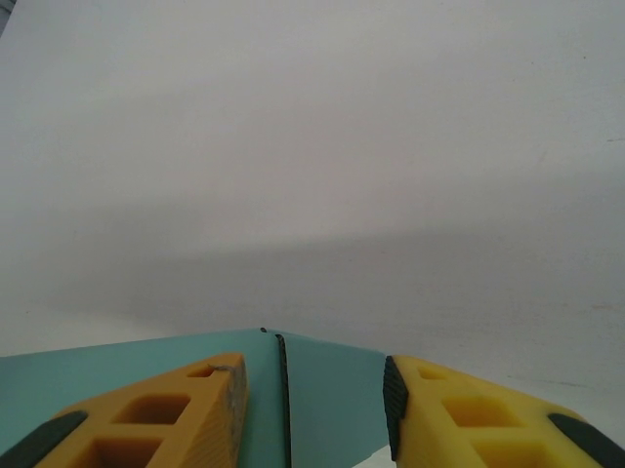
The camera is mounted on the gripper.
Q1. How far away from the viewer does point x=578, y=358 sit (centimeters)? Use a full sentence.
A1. Point x=578, y=358 sits 15.8 cm from the camera.

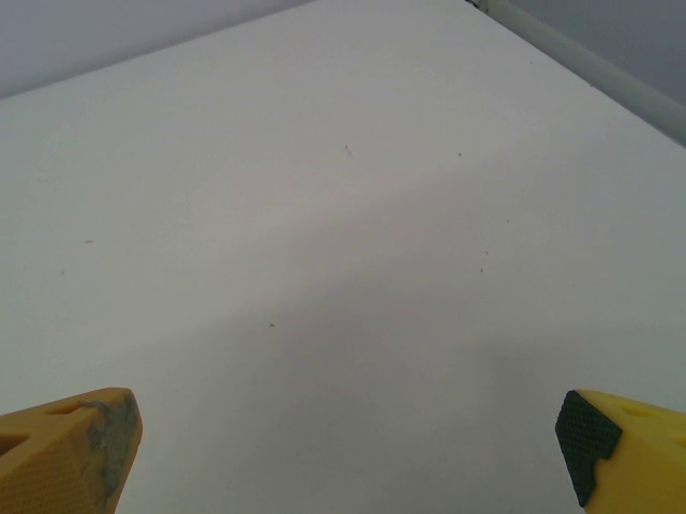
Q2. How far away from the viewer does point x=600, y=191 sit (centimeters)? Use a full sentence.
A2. Point x=600, y=191 sits 20.4 cm from the camera.

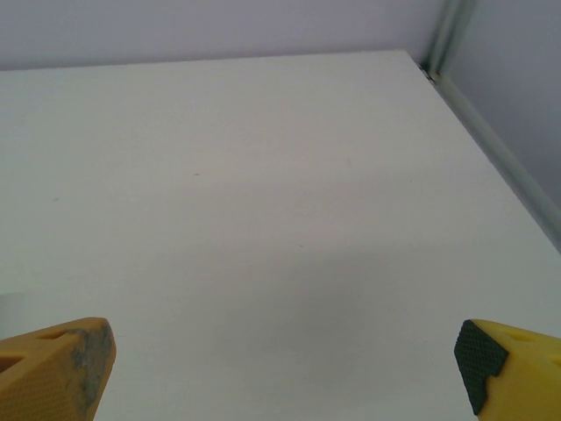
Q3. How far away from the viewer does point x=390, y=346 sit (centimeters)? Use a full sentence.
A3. Point x=390, y=346 sits 24.0 cm from the camera.

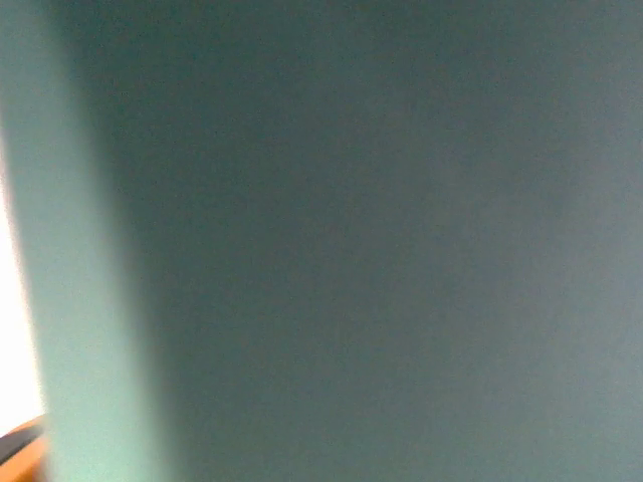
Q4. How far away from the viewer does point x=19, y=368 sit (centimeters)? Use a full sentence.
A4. Point x=19, y=368 sits 12.5 cm from the camera.

